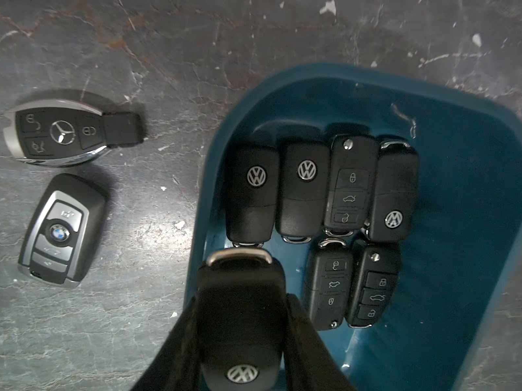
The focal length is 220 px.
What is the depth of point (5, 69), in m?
0.13
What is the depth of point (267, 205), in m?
0.14
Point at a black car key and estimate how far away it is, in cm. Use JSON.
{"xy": [377, 258], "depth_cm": 15.6}
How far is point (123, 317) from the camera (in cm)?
17.1
